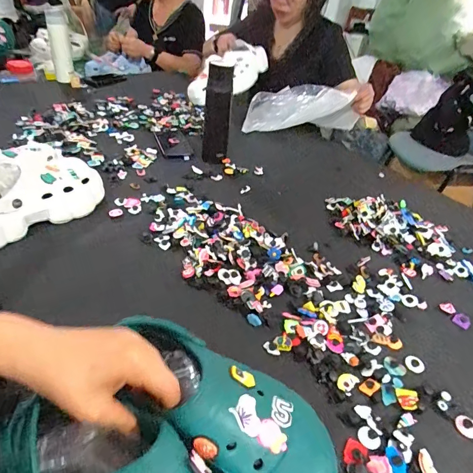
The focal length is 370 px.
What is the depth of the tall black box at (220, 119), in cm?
91.5
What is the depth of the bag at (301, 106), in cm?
112.7
